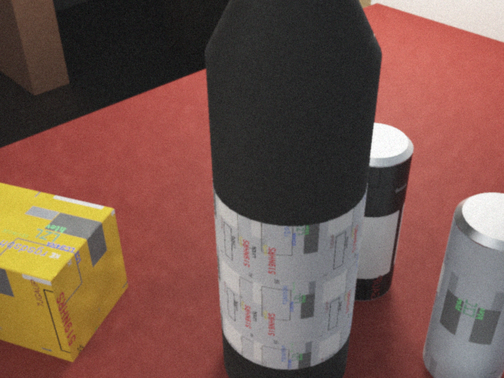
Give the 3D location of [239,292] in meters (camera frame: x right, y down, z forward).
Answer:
(-0.007, 0.061, 0.366)

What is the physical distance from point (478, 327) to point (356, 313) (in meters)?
0.12

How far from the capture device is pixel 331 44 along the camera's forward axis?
27.7cm

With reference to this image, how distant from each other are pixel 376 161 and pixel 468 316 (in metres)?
0.11

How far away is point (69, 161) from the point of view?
65.7cm

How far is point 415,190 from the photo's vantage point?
608 mm

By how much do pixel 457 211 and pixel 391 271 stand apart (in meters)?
0.12

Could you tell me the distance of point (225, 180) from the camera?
32.6cm

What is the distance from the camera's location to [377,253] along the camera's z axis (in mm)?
457

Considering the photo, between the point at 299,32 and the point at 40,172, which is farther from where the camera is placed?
the point at 40,172

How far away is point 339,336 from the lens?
0.39 m

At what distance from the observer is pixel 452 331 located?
39.2 centimetres

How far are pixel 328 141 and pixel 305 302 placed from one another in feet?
0.35

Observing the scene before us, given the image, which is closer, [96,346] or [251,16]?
[251,16]

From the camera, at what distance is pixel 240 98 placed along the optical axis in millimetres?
288

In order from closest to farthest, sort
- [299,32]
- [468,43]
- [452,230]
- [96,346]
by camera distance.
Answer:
[299,32], [452,230], [96,346], [468,43]

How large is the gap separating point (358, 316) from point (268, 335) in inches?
4.97

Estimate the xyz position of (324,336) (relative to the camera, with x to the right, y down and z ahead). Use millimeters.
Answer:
(44, 90, 379)

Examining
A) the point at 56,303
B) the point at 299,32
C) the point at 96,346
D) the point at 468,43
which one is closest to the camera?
the point at 299,32

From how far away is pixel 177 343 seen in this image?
1.503 feet

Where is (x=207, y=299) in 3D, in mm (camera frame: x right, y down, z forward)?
(-35, 87, 493)

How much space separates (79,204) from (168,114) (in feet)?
0.96

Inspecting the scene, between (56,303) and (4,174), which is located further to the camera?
(4,174)
